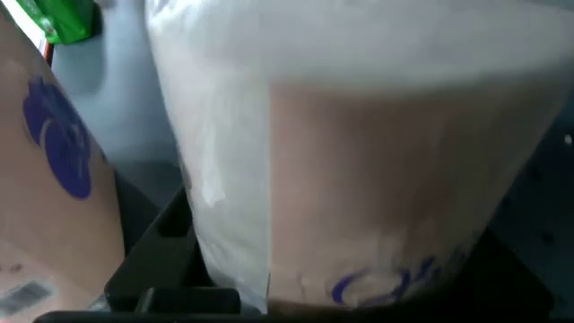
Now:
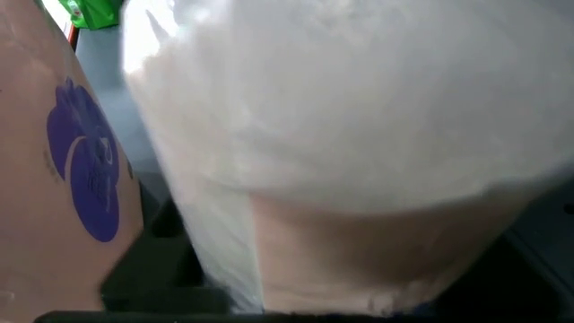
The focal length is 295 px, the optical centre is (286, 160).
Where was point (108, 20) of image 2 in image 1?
[80, 34]
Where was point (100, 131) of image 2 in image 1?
[71, 119]
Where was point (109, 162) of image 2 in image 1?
[80, 144]
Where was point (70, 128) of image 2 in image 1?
[42, 111]
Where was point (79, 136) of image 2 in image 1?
[51, 118]
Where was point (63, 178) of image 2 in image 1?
[38, 145]
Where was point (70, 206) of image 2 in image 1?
[46, 167]
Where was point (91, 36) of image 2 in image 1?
[66, 50]
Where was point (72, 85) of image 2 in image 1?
[42, 81]
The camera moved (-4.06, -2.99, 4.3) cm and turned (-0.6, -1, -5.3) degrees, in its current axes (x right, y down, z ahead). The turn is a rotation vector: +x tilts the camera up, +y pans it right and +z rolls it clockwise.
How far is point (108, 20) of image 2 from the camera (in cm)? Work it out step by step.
Same point in image 1: (80, 34)
Lens distortion: small
Corrected for the turn = (80, 34) rotated by (0.6, 1, 5.3) degrees = (99, 14)
Parallax in x = 99 - 108 = -9 px, too small to triangulate
Estimated depth ≈ 41.1 cm
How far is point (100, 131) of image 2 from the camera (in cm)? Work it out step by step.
Same point in image 1: (71, 119)
Lens distortion: small
Corrected for the turn = (71, 119) rotated by (0.6, 1, 5.3) degrees = (83, 97)
Parallax in y = 97 - 131 = -34 px
Pixels from centre = 97 - 160 = -63 px
Depth = (focal length * move down - pixels from centre * move ahead) / parallax = (295 * (-2.99) - (-63) * 4.3) / (-34) = (-882.05 - (-270.9)) / (-34) = -611.15 / (-34) = 18.0 cm
